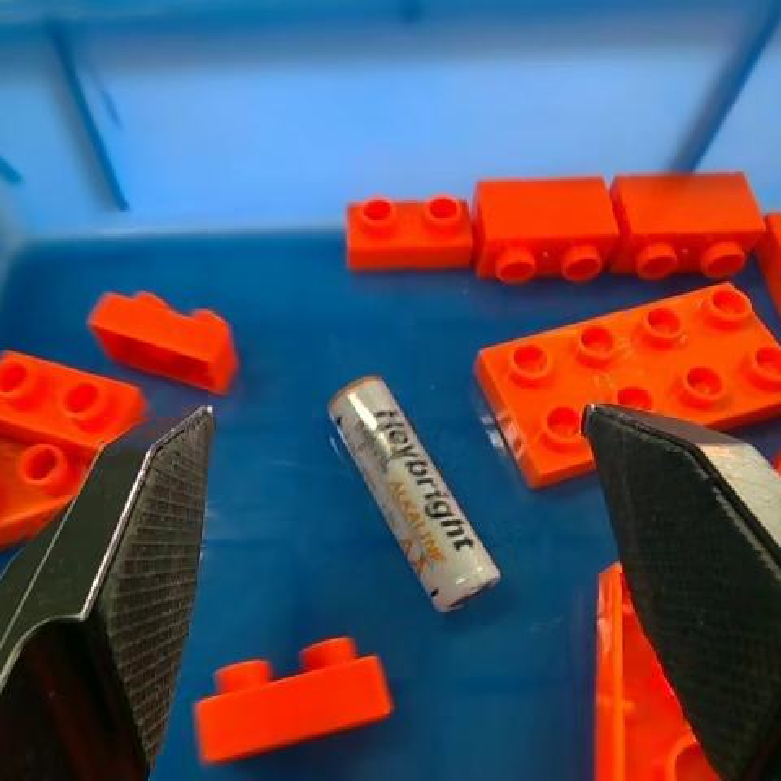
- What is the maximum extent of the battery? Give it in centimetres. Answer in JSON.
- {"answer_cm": 5.0}
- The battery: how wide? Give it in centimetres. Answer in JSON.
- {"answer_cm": 1.4}
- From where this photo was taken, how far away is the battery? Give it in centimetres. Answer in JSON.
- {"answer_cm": 12.9}
